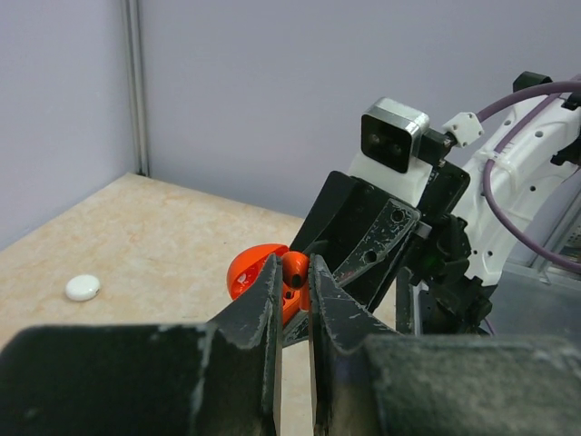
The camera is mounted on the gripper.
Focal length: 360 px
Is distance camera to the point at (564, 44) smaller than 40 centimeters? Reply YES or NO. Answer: NO
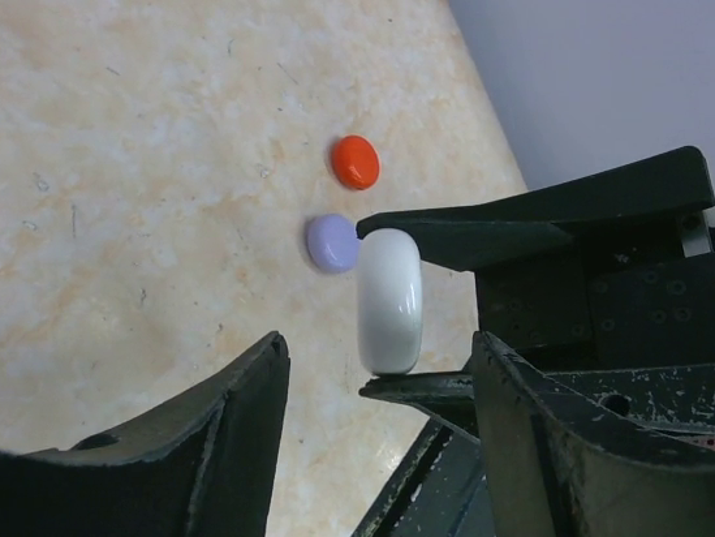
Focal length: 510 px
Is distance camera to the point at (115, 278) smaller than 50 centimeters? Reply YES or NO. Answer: YES
